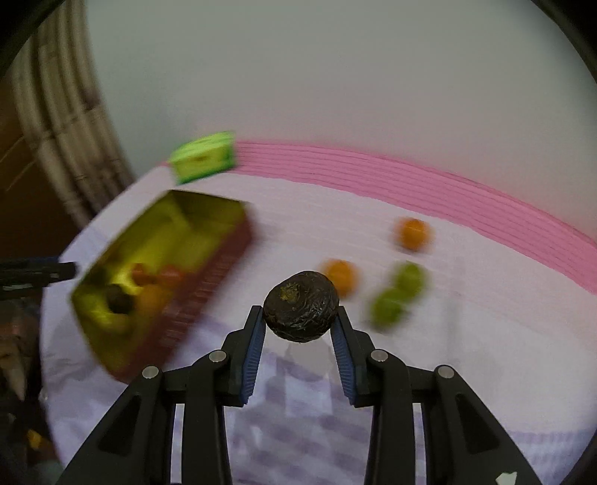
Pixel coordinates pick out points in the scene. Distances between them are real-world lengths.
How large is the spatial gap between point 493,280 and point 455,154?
0.247m

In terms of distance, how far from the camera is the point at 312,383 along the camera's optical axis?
0.543 ft

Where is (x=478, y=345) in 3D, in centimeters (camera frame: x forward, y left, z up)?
(15.7, -17.3, -8.8)

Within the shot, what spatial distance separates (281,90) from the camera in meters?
0.387

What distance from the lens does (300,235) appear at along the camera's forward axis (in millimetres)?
279

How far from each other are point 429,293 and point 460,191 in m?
0.228

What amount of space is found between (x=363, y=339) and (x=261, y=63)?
20.19 inches

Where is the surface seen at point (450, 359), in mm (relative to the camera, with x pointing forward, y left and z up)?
(156, -137, -95)

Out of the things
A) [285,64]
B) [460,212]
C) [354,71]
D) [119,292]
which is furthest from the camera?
[285,64]

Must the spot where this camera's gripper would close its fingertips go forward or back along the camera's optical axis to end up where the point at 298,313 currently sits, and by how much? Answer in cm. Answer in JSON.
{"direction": "back", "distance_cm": 2.7}

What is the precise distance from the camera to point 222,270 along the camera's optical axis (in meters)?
0.229

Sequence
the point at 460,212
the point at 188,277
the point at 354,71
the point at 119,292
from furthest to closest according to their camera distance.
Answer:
the point at 354,71
the point at 460,212
the point at 119,292
the point at 188,277

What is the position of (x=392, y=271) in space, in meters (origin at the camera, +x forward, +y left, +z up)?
(0.230, -0.101, -0.019)

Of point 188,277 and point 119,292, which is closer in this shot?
point 188,277

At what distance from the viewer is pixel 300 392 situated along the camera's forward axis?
161 millimetres

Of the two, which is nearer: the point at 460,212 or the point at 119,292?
the point at 119,292

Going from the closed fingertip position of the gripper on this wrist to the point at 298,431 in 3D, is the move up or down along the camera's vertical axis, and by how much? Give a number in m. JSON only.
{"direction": "down", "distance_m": 0.101}

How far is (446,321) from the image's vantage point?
0.595 ft

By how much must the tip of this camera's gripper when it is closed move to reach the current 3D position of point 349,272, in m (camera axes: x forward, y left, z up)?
(0.076, -0.047, 0.019)

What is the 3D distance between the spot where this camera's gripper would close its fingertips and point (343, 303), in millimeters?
94

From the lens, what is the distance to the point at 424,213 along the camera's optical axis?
28.4 centimetres

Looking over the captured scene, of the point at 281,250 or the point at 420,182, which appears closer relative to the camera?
the point at 281,250

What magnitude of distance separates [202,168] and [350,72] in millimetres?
336

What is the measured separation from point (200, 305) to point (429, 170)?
0.422 m

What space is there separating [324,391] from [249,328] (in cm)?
10.9

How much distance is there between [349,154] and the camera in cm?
41.0

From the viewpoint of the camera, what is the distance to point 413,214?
0.285 metres
